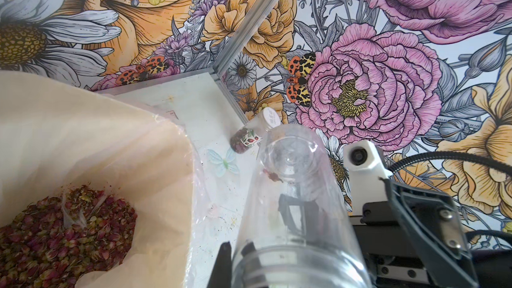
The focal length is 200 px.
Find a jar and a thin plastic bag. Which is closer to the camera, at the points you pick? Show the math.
Jar: pixel (264, 122), depth ≈ 54.7 cm
Thin plastic bag: pixel (44, 137), depth ≈ 23.2 cm
Depths: 23.2 < 54.7
Closer to the camera: thin plastic bag
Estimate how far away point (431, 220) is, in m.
0.157
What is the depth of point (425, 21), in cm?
44.6
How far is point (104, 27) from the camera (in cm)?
38.7
